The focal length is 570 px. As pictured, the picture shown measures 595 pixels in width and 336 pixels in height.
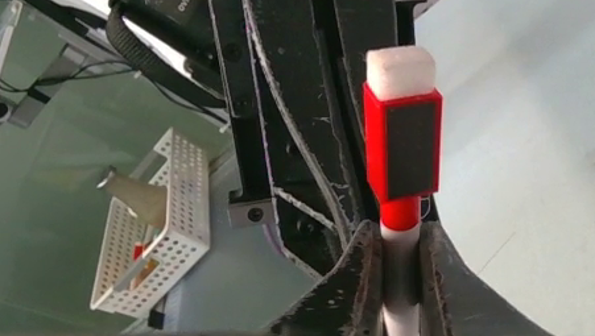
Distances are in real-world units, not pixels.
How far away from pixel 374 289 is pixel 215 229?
0.88 metres

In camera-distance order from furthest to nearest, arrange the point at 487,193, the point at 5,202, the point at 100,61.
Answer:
1. the point at 5,202
2. the point at 100,61
3. the point at 487,193

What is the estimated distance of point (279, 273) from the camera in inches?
29.83

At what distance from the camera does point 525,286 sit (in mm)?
456

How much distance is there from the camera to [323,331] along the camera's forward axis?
79 millimetres

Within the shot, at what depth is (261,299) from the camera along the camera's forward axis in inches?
29.82

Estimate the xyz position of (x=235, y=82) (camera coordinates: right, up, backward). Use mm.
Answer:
(-20, 29, -202)

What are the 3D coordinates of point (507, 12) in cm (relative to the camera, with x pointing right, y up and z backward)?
(25.1, 18.8, -64.8)

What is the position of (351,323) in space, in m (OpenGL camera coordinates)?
(0.008, -0.022, -0.081)

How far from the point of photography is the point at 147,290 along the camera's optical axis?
96.3cm

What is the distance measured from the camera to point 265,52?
18.2 cm

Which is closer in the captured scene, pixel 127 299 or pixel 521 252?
pixel 521 252

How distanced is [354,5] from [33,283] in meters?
1.73

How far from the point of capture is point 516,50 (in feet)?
1.97

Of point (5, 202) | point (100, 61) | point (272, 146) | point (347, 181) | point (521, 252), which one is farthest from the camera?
point (5, 202)

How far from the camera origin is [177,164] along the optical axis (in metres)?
1.04

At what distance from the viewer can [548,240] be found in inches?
18.06

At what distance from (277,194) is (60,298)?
1.70m

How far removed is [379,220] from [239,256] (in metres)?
0.71

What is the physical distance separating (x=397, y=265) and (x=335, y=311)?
0.04 meters

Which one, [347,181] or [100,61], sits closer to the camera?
[347,181]

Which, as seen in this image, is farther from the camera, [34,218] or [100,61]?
[34,218]

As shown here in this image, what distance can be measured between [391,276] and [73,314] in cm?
181.9
